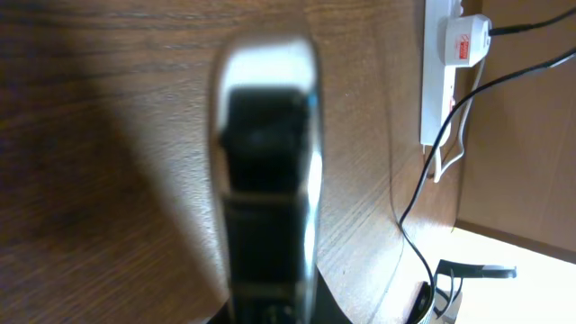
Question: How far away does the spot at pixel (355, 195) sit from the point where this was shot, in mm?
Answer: 252mm

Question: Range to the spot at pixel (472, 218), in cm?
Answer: 77.4cm

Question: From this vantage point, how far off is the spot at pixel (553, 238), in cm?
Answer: 67.0cm

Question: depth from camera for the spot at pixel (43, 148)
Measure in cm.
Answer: 8.3cm

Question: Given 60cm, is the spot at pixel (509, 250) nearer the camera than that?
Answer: no

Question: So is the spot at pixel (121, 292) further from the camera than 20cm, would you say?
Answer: no

